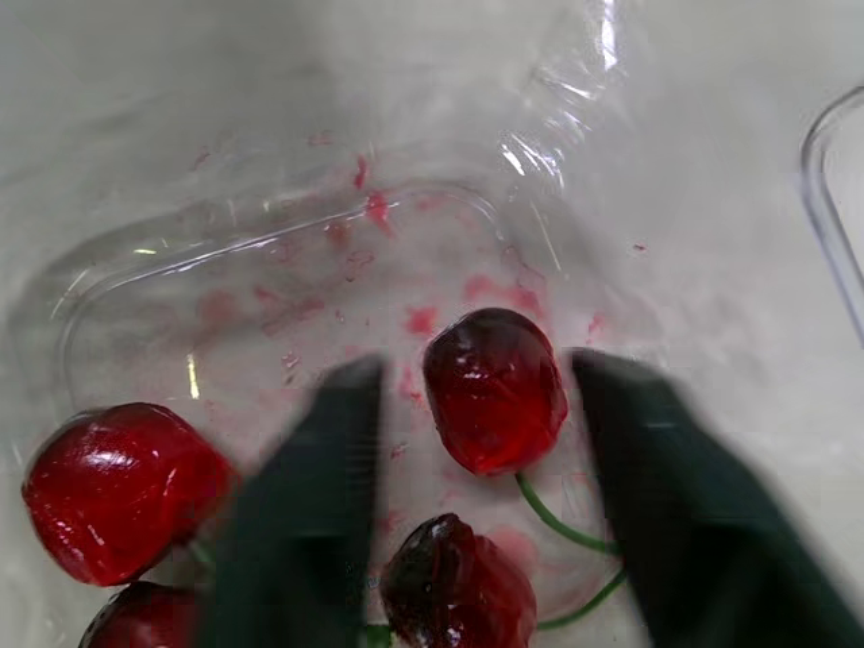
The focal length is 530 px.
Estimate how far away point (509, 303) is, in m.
0.123
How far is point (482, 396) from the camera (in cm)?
9.1
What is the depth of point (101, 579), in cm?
8.7
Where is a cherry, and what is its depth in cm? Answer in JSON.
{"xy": [493, 390], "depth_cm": 9.1}
